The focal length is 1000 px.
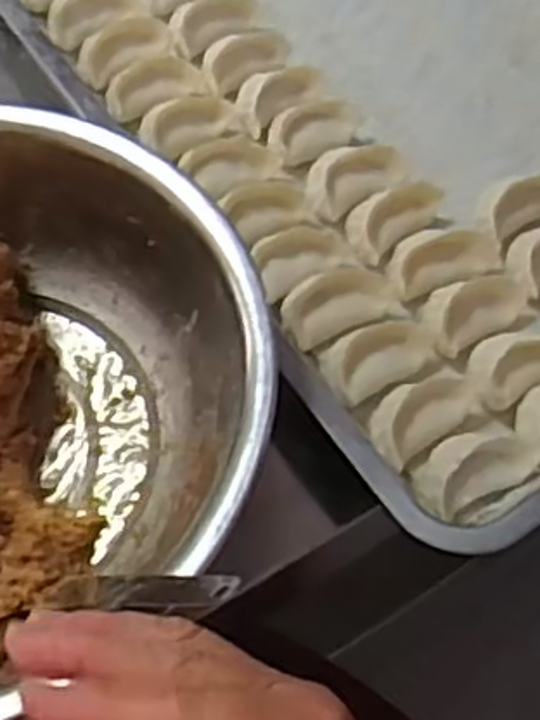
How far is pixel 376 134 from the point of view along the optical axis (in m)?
0.56

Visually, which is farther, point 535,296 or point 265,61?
point 265,61

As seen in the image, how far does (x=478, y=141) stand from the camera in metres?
0.58

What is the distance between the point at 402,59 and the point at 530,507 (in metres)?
0.31

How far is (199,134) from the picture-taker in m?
0.55

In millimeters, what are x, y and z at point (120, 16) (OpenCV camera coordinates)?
(-88, -204, 592)

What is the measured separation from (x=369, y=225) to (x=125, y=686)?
0.29 m

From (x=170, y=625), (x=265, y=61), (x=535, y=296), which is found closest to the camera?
(x=170, y=625)

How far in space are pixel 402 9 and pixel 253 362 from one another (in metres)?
0.32

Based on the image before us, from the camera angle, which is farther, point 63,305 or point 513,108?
point 513,108

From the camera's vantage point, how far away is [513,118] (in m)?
0.58

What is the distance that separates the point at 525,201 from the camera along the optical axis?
0.53m

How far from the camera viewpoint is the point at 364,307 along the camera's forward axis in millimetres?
499

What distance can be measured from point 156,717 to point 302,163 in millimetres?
340

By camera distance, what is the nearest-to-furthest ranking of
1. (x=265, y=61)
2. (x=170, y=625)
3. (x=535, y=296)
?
(x=170, y=625), (x=535, y=296), (x=265, y=61)

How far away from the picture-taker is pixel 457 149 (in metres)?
0.57

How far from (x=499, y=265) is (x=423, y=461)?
0.12m

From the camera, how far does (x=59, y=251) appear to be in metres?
0.51

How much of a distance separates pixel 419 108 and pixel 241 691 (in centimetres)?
39.8

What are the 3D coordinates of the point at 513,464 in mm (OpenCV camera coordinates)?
(111, 47, 452)

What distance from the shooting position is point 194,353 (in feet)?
1.54

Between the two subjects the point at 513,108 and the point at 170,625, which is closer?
the point at 170,625

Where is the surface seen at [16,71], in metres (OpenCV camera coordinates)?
(-0.151, -0.173, 0.604)
